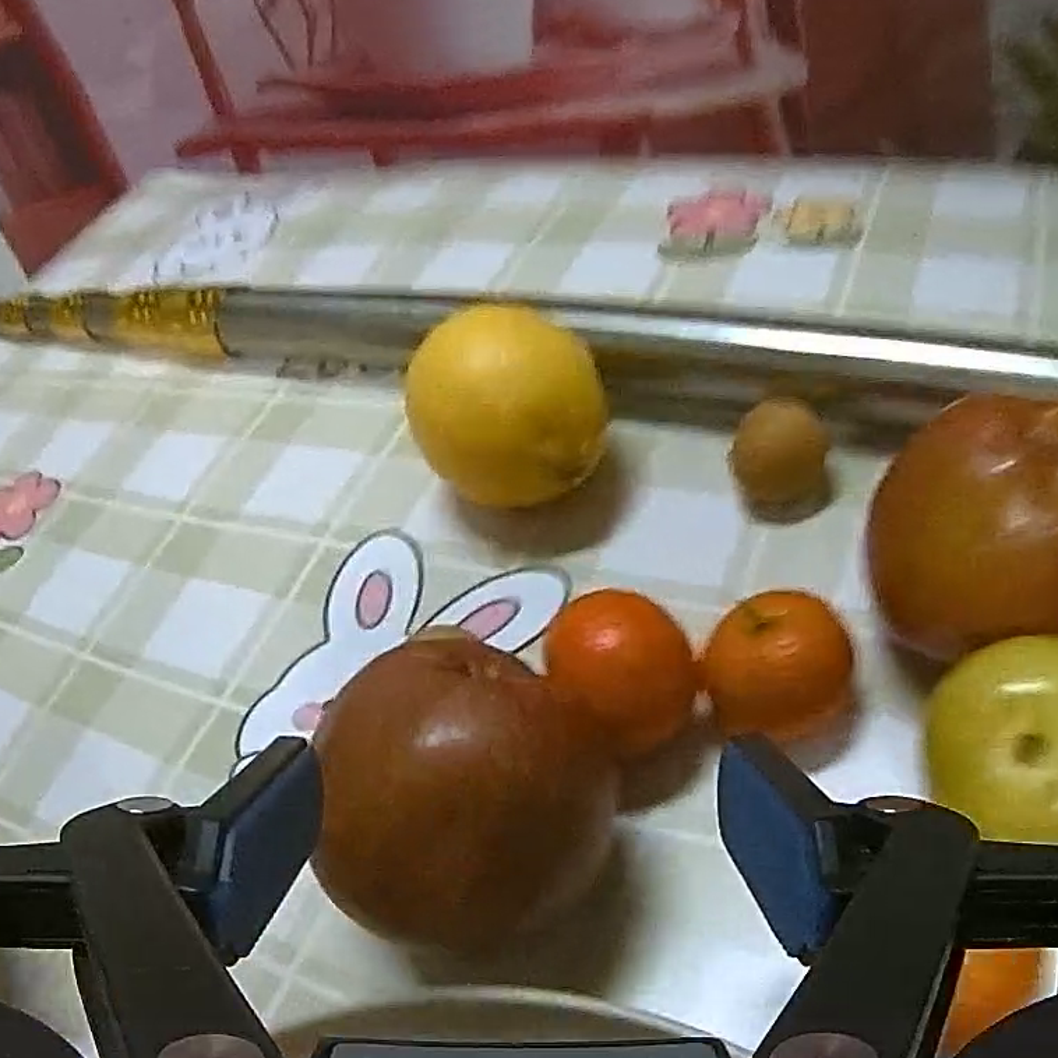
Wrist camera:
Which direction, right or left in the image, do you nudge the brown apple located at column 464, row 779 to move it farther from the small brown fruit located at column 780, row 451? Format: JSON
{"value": "left"}
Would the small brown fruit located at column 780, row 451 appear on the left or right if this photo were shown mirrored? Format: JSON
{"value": "left"}
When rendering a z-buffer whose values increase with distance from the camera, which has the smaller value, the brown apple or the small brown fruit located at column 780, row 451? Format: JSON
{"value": "the brown apple"}
